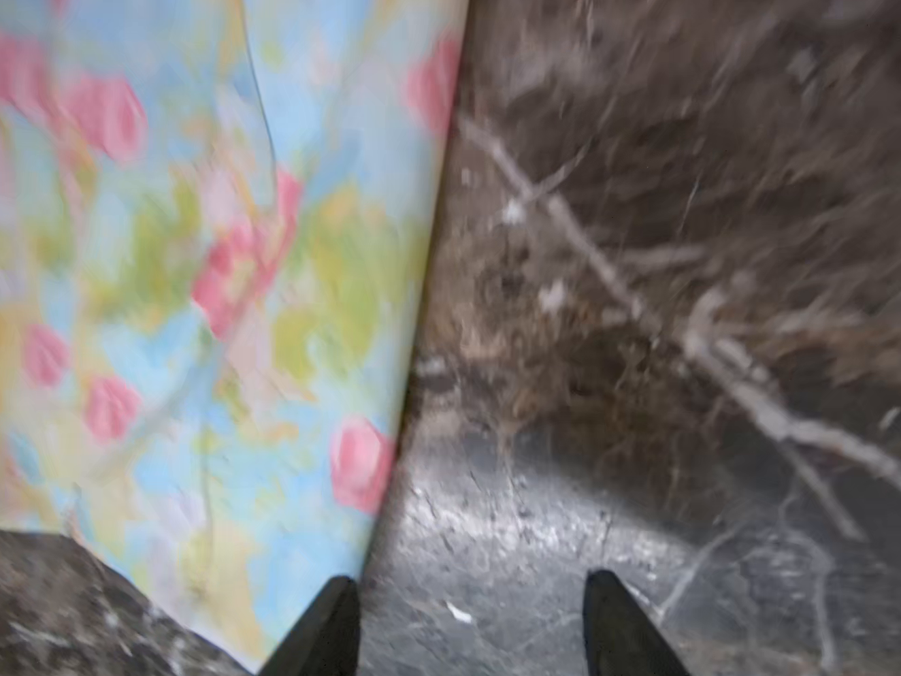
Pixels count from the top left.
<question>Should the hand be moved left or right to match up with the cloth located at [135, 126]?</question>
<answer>Left.</answer>
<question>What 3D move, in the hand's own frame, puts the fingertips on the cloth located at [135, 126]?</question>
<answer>0.119 metres to the left, then 0.078 metres up, then 0.111 metres forward.</answer>
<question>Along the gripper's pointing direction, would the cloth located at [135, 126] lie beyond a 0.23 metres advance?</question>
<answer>No.</answer>
